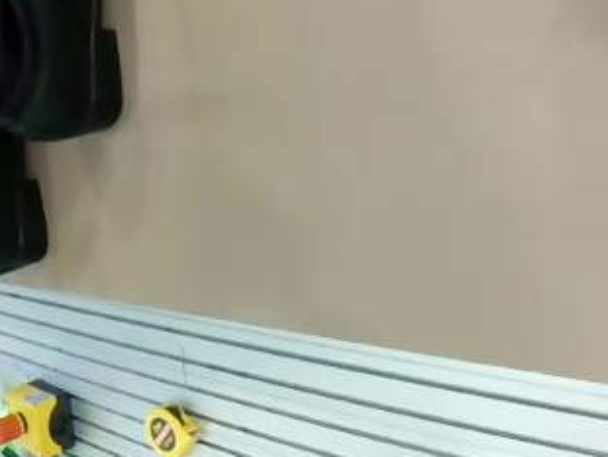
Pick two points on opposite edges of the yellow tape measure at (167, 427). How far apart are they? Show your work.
Actual span: about 5.9 cm
Edges: (152, 412), (189, 450)
Span in the image = sqrt((189 - 152)^2 + (450 - 412)^2) = 53 px
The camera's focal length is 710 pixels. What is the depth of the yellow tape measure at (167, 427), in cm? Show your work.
Distance = focal length * actual span / span in the image = 710 * 5.9 / 53 = 79.0 cm
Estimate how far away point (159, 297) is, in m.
0.54
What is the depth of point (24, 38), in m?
0.44
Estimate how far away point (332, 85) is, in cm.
40.1
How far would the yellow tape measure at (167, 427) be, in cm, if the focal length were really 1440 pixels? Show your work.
Distance = focal length * actual span / span in the image = 1440 * 5.9 / 53 = 160.3 cm
